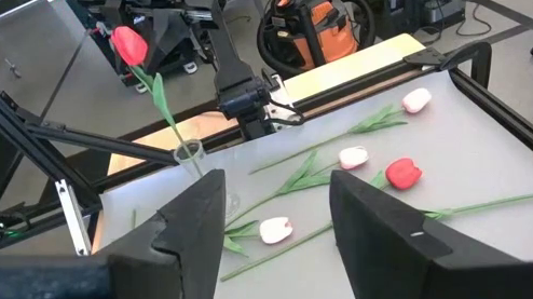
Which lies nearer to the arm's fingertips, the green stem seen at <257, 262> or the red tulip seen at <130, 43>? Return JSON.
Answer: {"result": "red tulip"}
